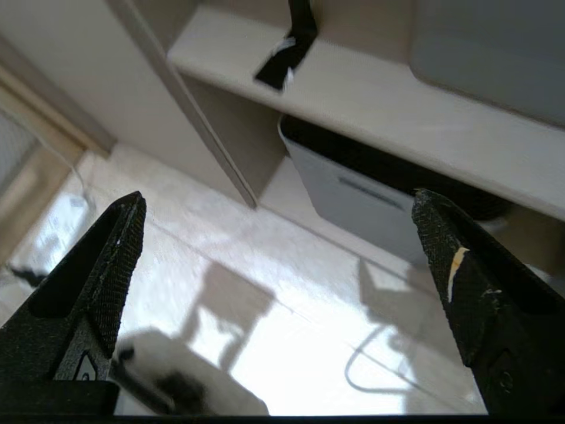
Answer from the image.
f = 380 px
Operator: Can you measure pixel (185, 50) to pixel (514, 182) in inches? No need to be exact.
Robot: 12 inches.
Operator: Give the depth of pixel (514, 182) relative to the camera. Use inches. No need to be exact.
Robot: 11 inches.
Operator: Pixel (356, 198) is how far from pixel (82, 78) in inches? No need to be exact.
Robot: 17 inches.
